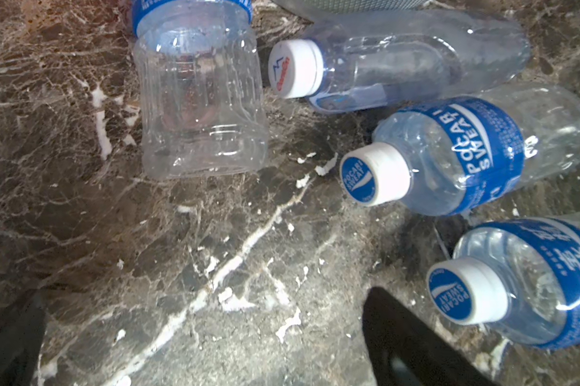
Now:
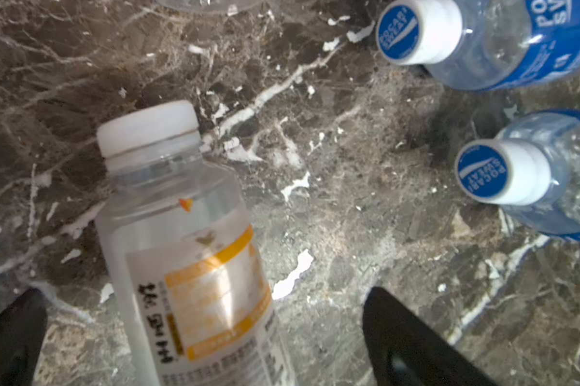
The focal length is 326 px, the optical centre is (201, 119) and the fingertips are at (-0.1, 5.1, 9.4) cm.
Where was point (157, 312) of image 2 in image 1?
out of view
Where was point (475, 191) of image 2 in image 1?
[448, 312]
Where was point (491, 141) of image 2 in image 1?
[452, 262]
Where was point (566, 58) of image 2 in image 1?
[498, 189]
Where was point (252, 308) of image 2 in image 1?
out of view
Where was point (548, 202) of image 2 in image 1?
[511, 315]
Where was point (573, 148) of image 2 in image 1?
[519, 264]
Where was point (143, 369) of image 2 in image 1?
out of view
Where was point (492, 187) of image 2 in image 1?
[461, 311]
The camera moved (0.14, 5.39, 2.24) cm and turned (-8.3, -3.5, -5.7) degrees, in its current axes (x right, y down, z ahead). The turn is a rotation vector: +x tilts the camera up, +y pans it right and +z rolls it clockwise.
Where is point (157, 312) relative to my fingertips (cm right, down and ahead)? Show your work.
In image 1: out of view, so can't triangulate
Estimated depth ≈ 9.9 cm
Right of the camera ≈ -1.3 cm
Down from the camera ≈ 5.5 cm
Offset = (right, down, depth) - fingertips = (-1.3, 5.5, 9.9) - (-0.1, 5.1, 9.4) = (-1.2, 0.4, 0.5) cm
Between the fingers? yes
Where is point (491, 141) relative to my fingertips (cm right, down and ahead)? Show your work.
In image 1: (452, 262)
Lens distortion: small
Without the rotation = (452, 262) rotated by (8.3, 3.5, 5.7) degrees = (456, 238)
Shift in y = 238 - 141 = 97 px
Pixels from centre = 238 - 119 = 119 px
Depth = (focal length · move down - pixels from centre · move ahead) / shift = (326 · 5.39 - 119 · 2.24) / 97 = (1757.14 - 266.56) / 97 = 1490.58 / 97 = 15.4 cm
Right of the camera = (x - centre x) · depth / focal length = (491 - 201) · 15.4 / 326 = 13.7 cm
Down from the camera = (y - centre y) · depth / focal length = (141 - 119) · 15.4 / 326 = 1.0 cm
Offset = (right, down, depth) - fingertips = (13.7, 1.0, 15.4) - (-0.1, 5.1, 9.4) = (13.8, -4.1, 6.0) cm
Between the fingers? no
